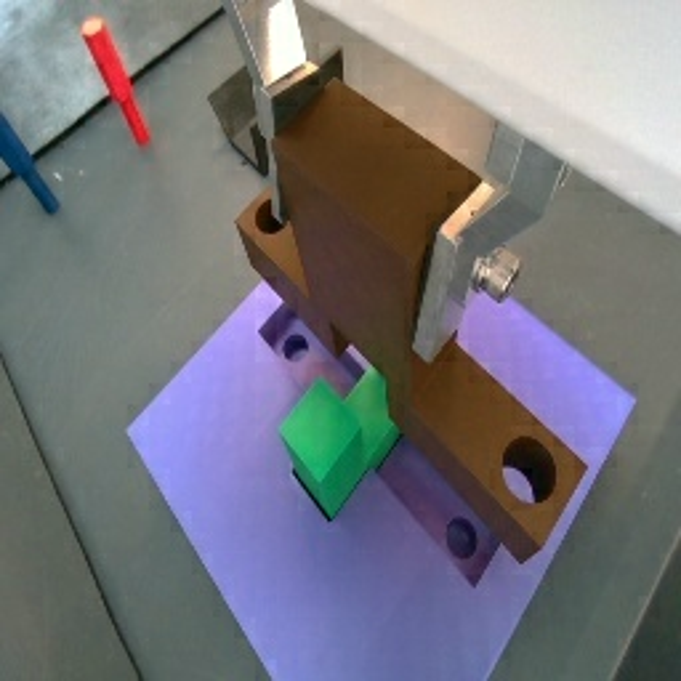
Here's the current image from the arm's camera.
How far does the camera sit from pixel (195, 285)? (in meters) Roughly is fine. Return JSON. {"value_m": 0.39}
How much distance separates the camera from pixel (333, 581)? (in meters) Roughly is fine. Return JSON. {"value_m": 0.23}
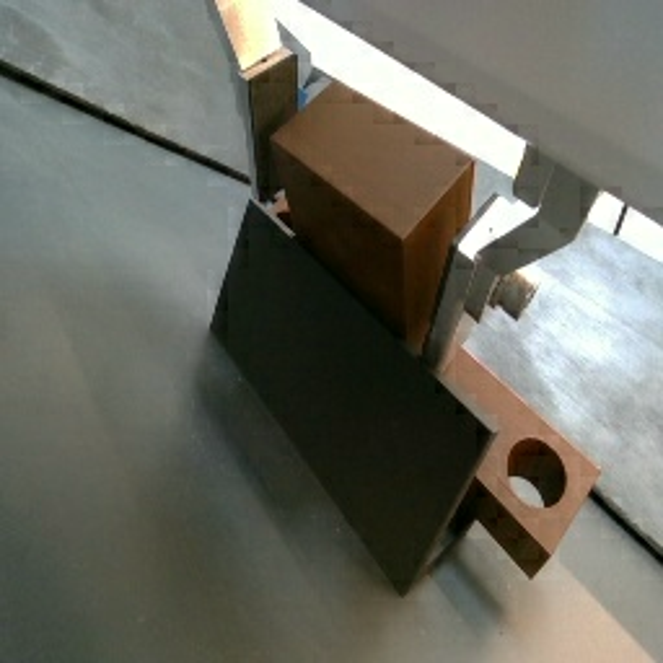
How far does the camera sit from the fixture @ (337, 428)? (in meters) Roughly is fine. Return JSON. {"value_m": 0.14}
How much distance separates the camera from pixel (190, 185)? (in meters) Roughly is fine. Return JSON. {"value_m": 0.36}
